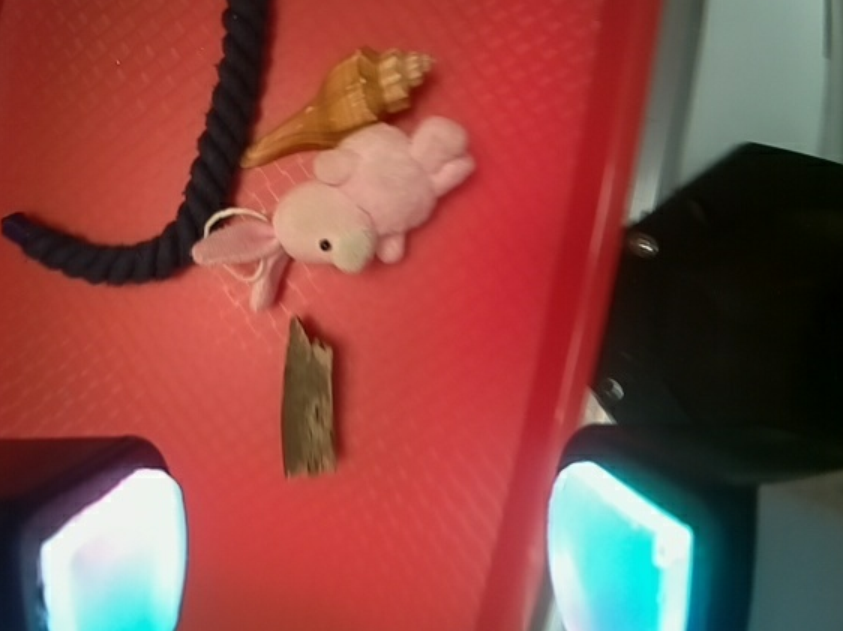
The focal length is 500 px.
To grasp the wood chip, what opening width is needed? Use centimetres. Approx. 2.2 cm
depth of the tan seashell
Use centimetres. Approx. 18.2 cm
The wood chip is how far from the camera? Use centimetres. Approx. 20.5 cm
If you measured the wood chip with a tape, what would you get along its longest side? Use centimetres. Approx. 6.3 cm
